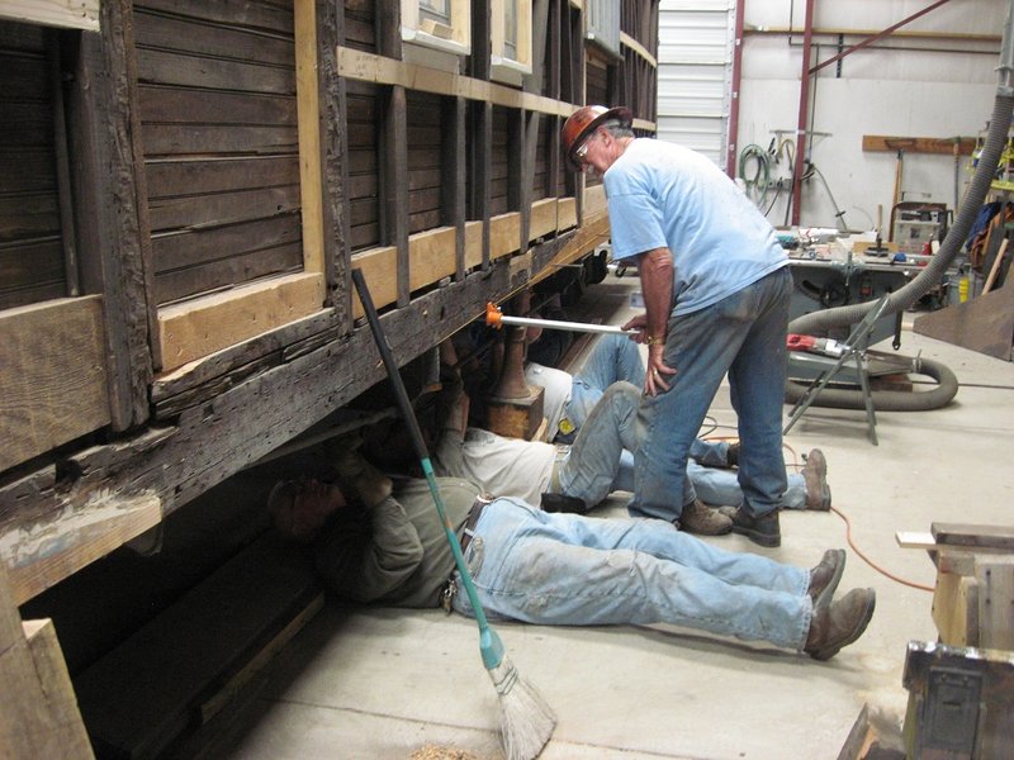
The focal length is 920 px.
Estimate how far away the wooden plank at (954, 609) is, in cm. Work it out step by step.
Opposite edges: (954, 574), (954, 645)
Actual size ≈ 16.1 cm
Size in the image = 645 - 574 = 71 px
Distance = focal length × actual size / size in the image = 920 × 16.1 / 71 = 208.6 cm
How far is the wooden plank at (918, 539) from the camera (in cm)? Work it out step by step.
Opposite edges: (895, 540), (935, 541)
Actual size ≈ 9.5 cm
Size in the image = √((935 - 895)² + (541 - 540)²) = 40 px
Distance = focal length × actual size / size in the image = 920 × 9.5 / 40 = 218.5 cm
